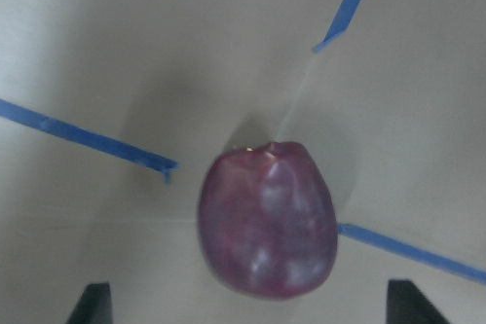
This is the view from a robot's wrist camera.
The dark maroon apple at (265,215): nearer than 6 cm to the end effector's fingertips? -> nope
